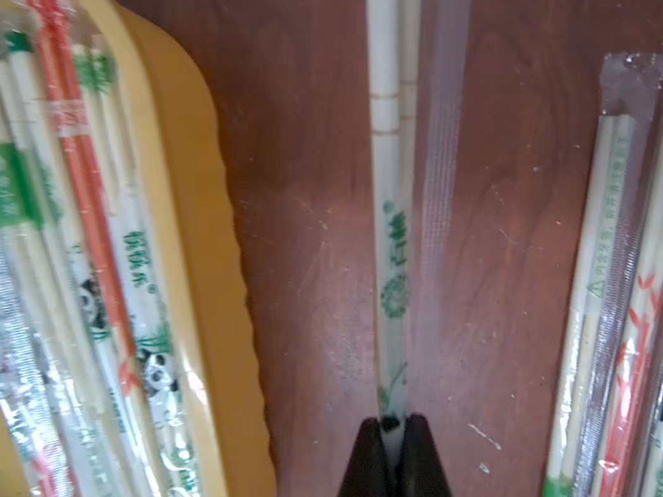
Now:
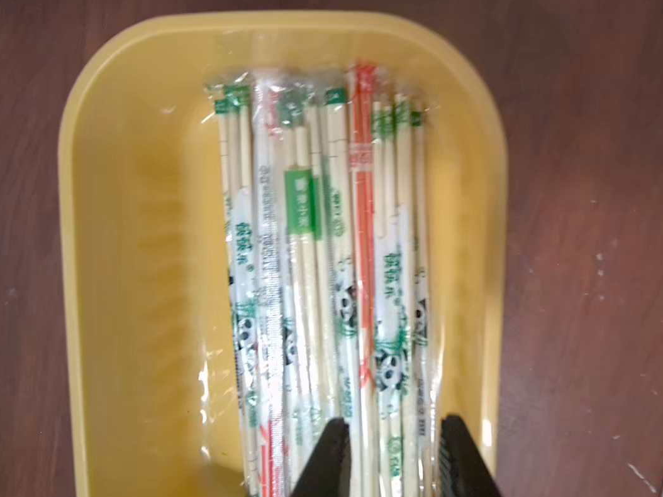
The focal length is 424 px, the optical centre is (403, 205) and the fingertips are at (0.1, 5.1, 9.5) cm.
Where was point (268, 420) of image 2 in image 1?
[42, 449]
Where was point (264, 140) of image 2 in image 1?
out of view
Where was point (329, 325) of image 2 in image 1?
[80, 329]
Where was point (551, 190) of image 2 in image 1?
[331, 127]
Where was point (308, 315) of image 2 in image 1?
[51, 323]
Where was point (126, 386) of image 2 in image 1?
out of view
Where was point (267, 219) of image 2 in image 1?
out of view
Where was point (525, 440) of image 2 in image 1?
[351, 418]
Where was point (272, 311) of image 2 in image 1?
[13, 324]
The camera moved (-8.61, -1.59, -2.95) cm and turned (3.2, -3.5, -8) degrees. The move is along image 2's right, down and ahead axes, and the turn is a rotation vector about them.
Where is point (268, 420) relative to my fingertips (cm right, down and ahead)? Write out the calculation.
In image 1: (42, 449)
Lens distortion: small
Without the rotation = (42, 449) rotated by (-3.2, 3.5, 8) degrees = (44, 417)
Disparity in x = 44 - 268 = -224 px
Pixels from centre = 44 - 403 = -359 px
Depth = (focal length × move right - pixels from centre × move ahead) / disparity = (424 × (-8.61) - (-359) × (-2.95)) / (-224) = (-3650.64 - 1059.05) / (-224) = -4709.69 / (-224) = 21.0 cm
Right of the camera ≈ -6.7 cm
Down from the camera ≈ 9.9 cm
Offset = (right, down, depth) - fingertips = (-6.7, 9.9, 21.0) - (0.1, 5.1, 9.5) = (-6.8, 4.8, 11.5) cm
If I closed now, would that point be between the fingertips? no
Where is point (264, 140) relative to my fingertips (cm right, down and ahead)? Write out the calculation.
In image 1: out of view, so can't triangulate
Depth by eye ≈ 19.2 cm
Right of the camera ≈ -6.3 cm
Down from the camera ≈ -2.7 cm
Offset = (right, down, depth) - fingertips = (-6.3, -2.7, 19.2) - (0.1, 5.1, 9.5) = (-6.4, -7.8, 9.7) cm
If I closed now, would that point be between the fingertips? no
